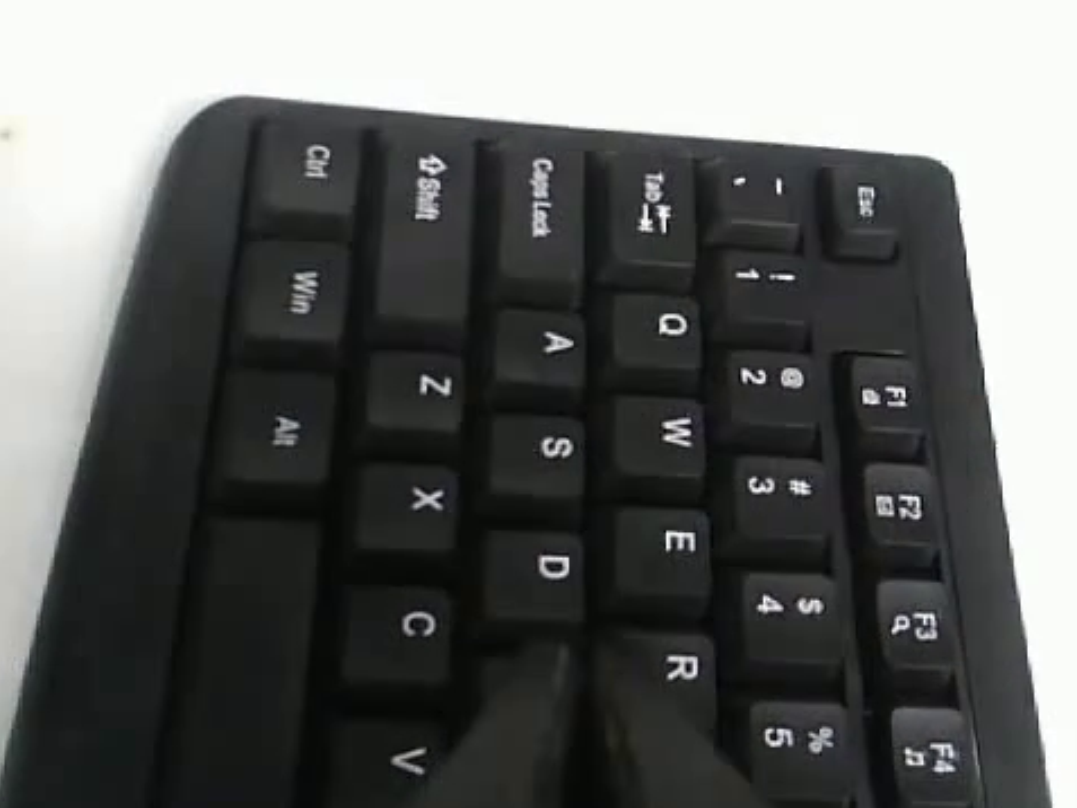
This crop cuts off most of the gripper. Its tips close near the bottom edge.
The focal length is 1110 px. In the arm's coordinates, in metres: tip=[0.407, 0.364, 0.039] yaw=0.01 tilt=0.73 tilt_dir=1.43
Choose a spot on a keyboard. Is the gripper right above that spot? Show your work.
Keyboard: at (461, 389)
Spot straight below the gripper: (540, 800)
Offset right in the picture ≈ -0.013 m
Offset up in the picture ≈ 0.061 m
Picture right, in the arm's axes = (cos(yaw), sin(yaw)) = (cos(0.01), sin(0.01)) = (1.000, 0.010)
Picture up, in the arm's axes = (-sin(yaw), cos(yaw)) = (-0.010, 1.000)
Move = offset right × picture right + offset up × picture up = -0.013 × (1.000, 0.010) + 0.061 × (-0.010, 1.000) = (-0.014, 0.061) m
Target = tip + move = (0.407, 0.364) + (-0.014, 0.061) = (0.393, 0.425) m
Distance to move = √((-0.014)² + 0.061²) = 0.063 m
Lined up (within 0.02 m)? 0.063 ≥ 0.02, so no
